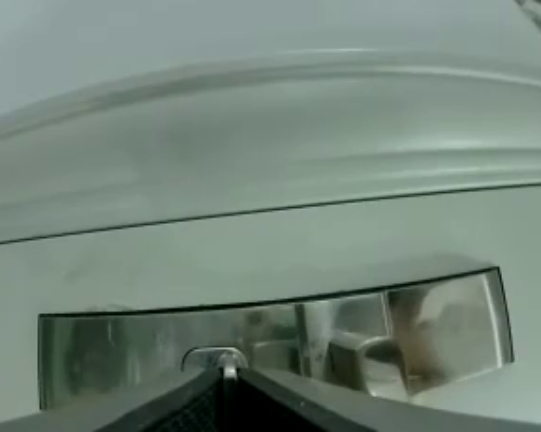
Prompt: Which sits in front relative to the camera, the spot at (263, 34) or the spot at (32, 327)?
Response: spot at (32, 327)

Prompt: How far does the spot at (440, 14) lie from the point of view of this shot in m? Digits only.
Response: 0.273

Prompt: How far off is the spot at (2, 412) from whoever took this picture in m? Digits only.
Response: 0.123

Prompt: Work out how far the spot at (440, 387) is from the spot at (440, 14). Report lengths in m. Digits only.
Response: 0.368

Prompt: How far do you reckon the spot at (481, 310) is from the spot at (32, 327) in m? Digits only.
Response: 0.301

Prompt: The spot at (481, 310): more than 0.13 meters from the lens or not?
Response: Yes

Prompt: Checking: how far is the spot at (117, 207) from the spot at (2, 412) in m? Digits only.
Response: 0.182

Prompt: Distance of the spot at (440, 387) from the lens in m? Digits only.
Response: 0.154

